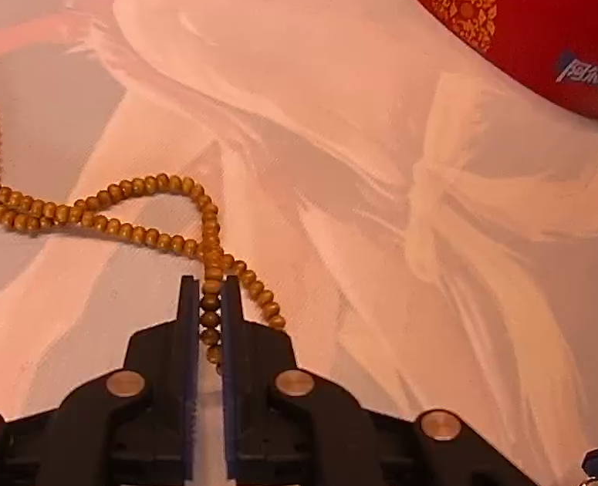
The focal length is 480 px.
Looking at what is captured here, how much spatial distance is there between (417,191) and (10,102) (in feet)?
0.591

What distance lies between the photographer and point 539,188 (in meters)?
0.239

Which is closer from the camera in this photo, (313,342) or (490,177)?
(313,342)

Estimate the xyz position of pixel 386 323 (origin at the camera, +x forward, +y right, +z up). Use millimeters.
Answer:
(169, 32, -29)

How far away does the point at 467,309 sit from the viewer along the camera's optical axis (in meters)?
0.183

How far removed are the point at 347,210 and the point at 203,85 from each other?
3.33 inches

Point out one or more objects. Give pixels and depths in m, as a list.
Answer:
- open red oval tin [521,1]: 0.252 m
- white tablecloth [367,172]: 0.202 m

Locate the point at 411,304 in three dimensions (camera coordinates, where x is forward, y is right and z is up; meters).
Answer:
(0.176, 0.043, -0.024)

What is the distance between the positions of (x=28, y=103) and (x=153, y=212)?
74 millimetres

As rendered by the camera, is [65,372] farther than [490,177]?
No

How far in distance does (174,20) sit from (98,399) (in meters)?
0.205

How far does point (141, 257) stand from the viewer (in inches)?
5.94

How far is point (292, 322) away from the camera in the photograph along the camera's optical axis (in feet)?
0.517

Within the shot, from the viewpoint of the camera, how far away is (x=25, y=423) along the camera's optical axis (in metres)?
0.068

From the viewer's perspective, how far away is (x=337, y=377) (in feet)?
0.500

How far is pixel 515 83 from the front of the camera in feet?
0.956

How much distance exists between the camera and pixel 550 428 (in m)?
0.168

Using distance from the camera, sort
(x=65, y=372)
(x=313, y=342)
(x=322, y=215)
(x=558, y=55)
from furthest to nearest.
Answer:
(x=558, y=55), (x=322, y=215), (x=313, y=342), (x=65, y=372)
